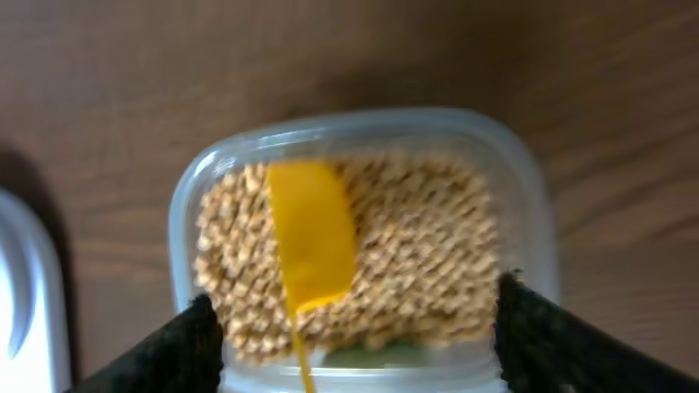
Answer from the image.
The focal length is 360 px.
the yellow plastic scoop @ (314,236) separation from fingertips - 5.9 centimeters.
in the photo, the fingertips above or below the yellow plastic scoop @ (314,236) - Below.
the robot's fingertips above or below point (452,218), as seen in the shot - Below.
